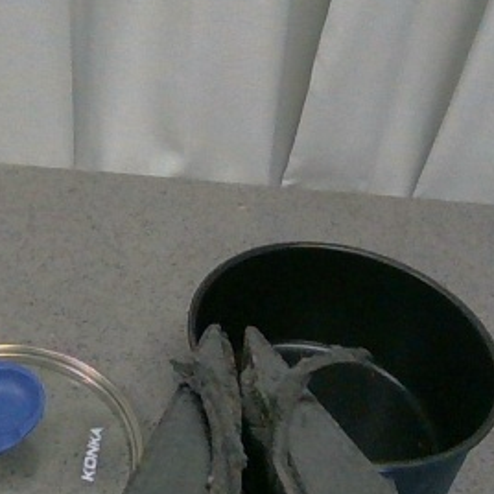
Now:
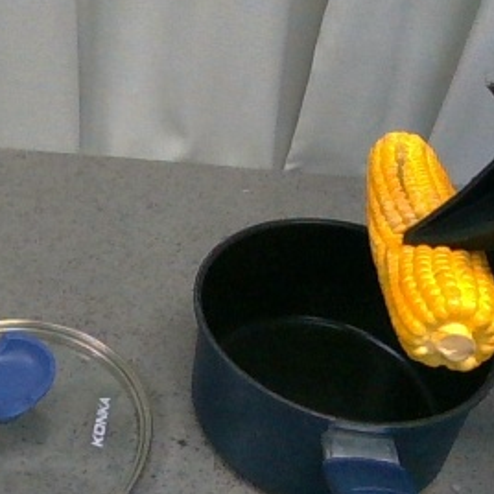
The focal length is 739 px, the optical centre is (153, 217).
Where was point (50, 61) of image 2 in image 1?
[44, 75]
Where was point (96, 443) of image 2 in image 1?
[87, 477]
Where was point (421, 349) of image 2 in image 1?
moved
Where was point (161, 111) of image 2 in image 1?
[156, 126]
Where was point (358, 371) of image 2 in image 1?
[357, 399]
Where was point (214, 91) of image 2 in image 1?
[211, 106]
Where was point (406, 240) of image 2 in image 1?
moved
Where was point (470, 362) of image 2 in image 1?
moved
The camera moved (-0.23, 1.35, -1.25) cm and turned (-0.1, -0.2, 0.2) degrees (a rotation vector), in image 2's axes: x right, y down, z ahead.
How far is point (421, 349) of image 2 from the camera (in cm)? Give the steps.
Same point in image 1: it moved, so can't triangulate
Depth ~ 31.7 cm
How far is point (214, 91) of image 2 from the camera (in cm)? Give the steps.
Same point in image 1: (211, 106)
Lens distortion: small
Corrected for the turn = (211, 106) rotated by (0.1, 0.2, -0.2) degrees = (213, 104)
Disparity in y = 104 - 91 = 13 px
Pixels from centre = 104 - 217 = -113 px
Depth = (focal length * move down - pixels from centre * move ahead) / disparity = (739 * 1.35 - (-113) * (-1.25)) / 13 = (997.65 - 141.25) / 13 = 856.4 / 13 = 65.9 cm
